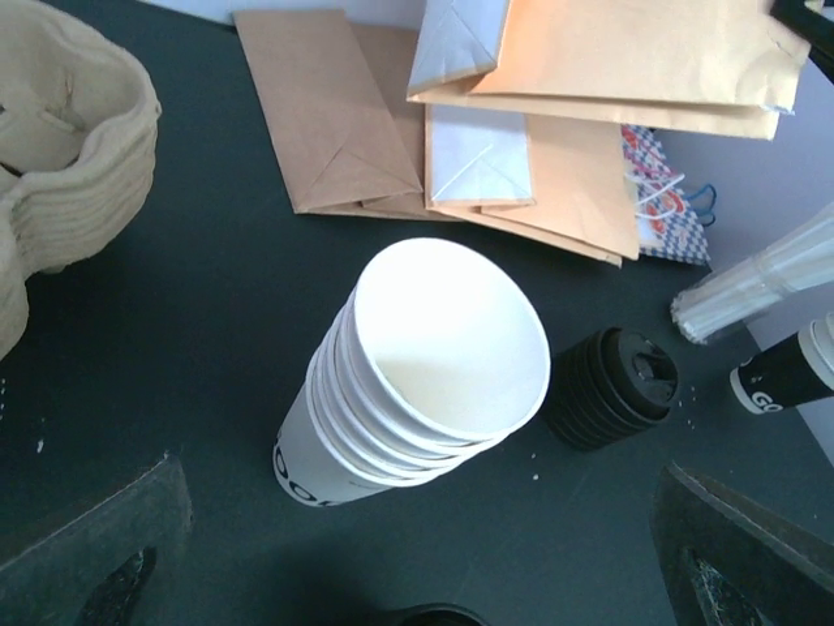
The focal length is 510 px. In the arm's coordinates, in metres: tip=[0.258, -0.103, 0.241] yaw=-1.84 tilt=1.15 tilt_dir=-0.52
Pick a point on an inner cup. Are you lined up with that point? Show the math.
Inner cup: at (452, 342)
Spot straight below the gripper: (206, 614)
Offset right in the picture ≈ 0.068 m
Offset up in the picture ≈ 0.112 m
Picture right, in the arm's axes = (cos(yaw), sin(yaw)) = (cos(-1.84), sin(-1.84)) = (-0.266, -0.964)
Picture up, in the arm's axes = (-sin(yaw), cos(yaw)) = (0.964, -0.266)
Move = offset right * picture right + offset up * picture up = 0.068 * (-0.266, -0.964) + 0.112 * (0.964, -0.266) = (0.090, -0.095) m
New position = tip + move = (0.258, -0.103) + (0.090, -0.095) = (0.348, -0.198) m
Distance to move = sqrt(0.090^2 + (-0.095)^2) = 0.131 m
Lined up (within 0.02 m)? 0.131 >= 0.02, so no
